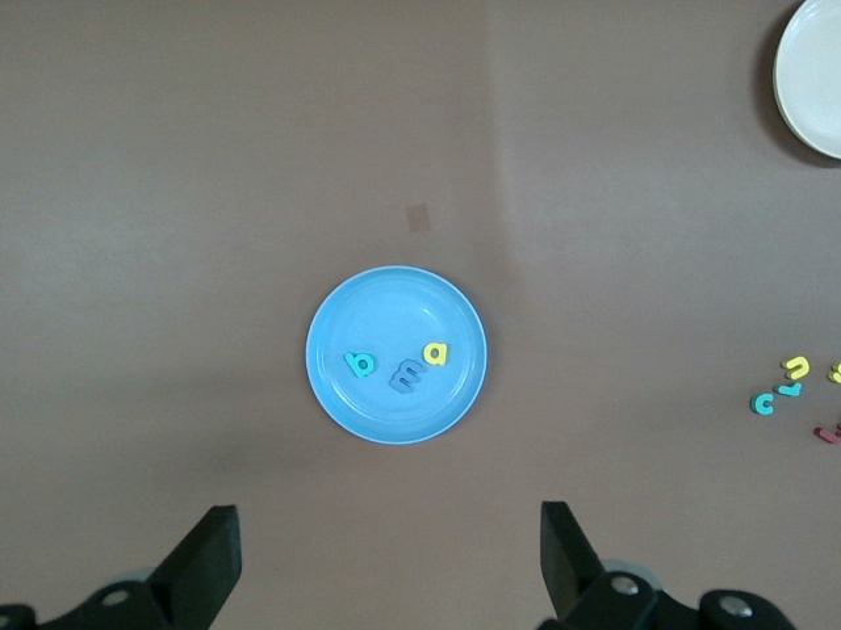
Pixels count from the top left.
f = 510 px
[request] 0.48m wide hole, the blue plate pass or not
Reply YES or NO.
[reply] YES
